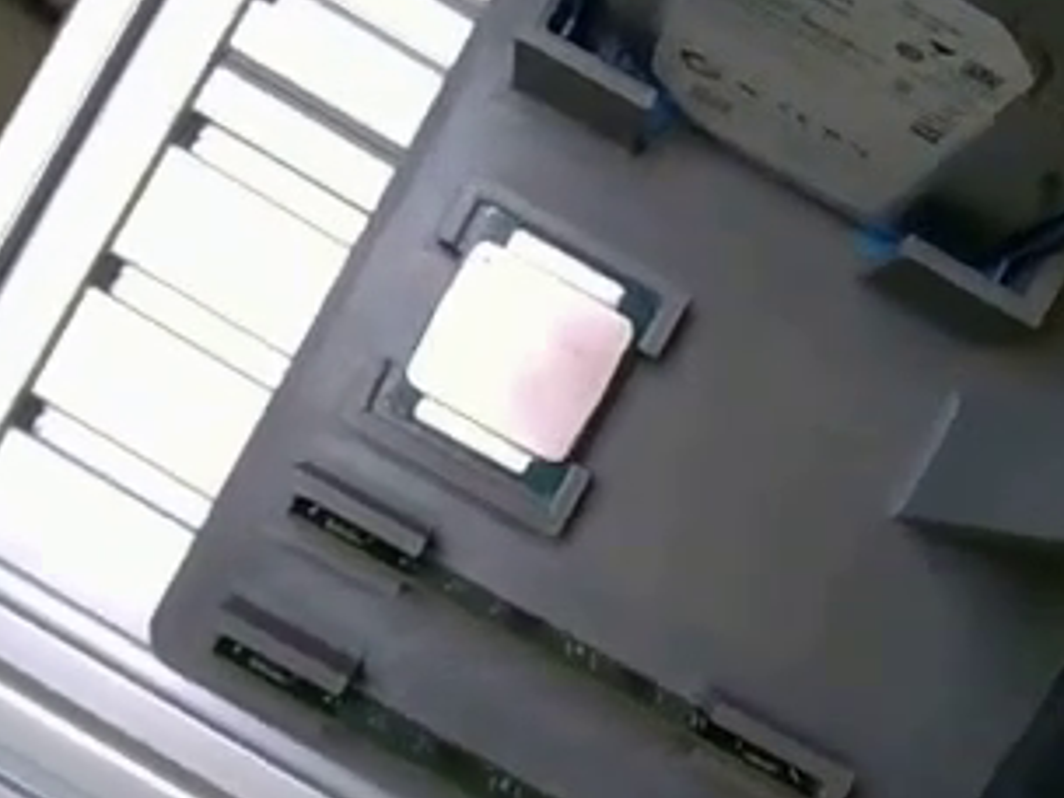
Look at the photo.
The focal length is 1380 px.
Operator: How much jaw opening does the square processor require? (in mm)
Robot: 42
